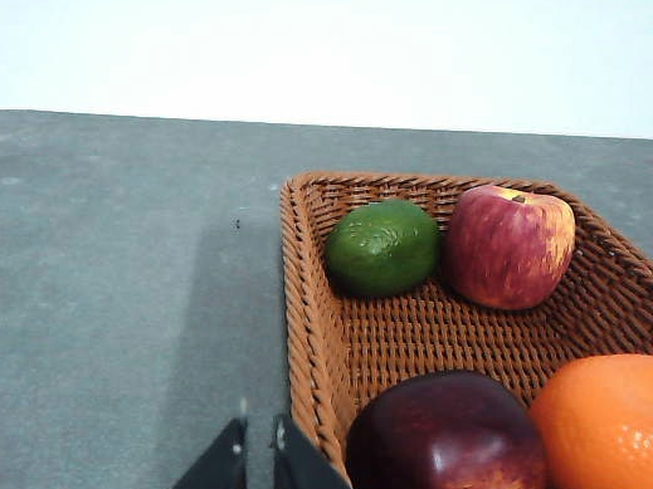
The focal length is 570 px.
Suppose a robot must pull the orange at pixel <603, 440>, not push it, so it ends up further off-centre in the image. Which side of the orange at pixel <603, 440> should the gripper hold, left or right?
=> Right.
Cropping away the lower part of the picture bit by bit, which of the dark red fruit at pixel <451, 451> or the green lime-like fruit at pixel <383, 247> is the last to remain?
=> The green lime-like fruit.
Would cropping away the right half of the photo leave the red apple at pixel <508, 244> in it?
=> No.
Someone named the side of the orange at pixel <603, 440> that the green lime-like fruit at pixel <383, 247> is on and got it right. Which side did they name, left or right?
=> Left.
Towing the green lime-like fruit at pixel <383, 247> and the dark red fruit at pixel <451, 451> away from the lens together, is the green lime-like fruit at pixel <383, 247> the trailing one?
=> No.
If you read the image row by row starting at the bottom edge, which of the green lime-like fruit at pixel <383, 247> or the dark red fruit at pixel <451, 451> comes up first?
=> The dark red fruit.
